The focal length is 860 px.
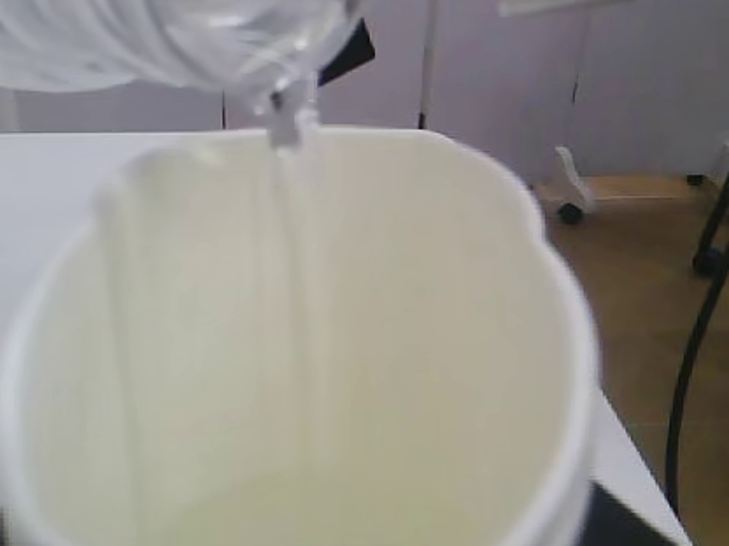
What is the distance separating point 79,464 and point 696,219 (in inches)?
84.14

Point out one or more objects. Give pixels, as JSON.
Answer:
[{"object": "water", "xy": [291, 139]}]

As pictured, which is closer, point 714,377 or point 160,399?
point 160,399

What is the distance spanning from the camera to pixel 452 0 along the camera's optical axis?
66.98 inches

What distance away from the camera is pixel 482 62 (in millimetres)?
1803

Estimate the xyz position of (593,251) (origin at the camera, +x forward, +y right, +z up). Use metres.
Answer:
(1.919, 0.492, 0.049)

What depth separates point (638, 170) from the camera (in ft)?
6.905

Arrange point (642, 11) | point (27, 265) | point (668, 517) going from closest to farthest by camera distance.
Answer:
point (668, 517)
point (27, 265)
point (642, 11)

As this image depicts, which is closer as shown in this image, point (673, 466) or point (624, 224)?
point (673, 466)

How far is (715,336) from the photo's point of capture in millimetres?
1673

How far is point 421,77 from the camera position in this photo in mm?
1762

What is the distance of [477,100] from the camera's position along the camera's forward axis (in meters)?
1.856

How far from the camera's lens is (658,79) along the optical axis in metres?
1.974

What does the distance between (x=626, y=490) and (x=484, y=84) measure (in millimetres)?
1631

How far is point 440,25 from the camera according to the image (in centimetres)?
172.4

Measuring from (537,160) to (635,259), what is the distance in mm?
308

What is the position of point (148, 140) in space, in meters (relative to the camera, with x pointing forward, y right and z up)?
(0.507, -0.130, 0.079)

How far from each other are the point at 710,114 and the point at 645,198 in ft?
0.778
